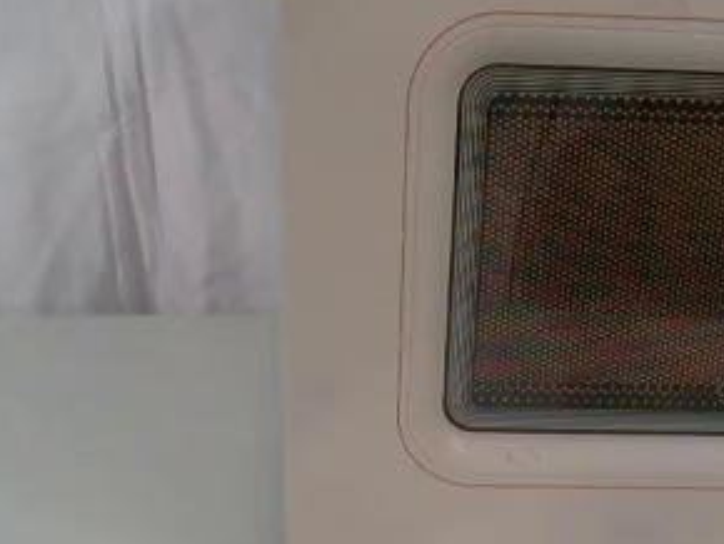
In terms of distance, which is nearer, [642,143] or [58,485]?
[642,143]

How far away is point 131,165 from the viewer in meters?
0.678

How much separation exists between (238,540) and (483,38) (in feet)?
0.779

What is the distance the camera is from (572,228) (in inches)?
12.63

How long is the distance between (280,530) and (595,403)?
0.508 feet

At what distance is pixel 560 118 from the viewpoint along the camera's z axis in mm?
307

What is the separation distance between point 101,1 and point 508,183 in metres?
0.417

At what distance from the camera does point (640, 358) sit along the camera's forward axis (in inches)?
13.31

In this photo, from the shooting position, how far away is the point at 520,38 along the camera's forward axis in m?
0.294

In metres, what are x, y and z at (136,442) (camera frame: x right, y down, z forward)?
(-0.111, 0.085, 0.492)

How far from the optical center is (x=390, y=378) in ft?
1.088

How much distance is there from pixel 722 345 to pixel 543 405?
66mm

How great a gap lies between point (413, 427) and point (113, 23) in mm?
413

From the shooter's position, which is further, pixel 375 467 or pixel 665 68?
pixel 375 467

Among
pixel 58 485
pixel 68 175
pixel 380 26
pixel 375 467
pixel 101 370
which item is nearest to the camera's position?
pixel 380 26

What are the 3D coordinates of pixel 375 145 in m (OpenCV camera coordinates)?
(0.004, -0.038, 0.303)

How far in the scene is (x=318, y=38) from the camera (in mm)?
292

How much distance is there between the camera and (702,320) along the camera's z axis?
0.333 metres

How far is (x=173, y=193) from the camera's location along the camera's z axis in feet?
2.249

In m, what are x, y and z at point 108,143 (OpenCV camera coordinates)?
(-0.167, -0.085, 0.672)

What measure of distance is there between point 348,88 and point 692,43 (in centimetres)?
10.4

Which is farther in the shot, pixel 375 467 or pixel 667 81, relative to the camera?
pixel 375 467

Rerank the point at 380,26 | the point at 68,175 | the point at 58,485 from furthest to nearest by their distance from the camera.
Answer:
the point at 68,175 → the point at 58,485 → the point at 380,26
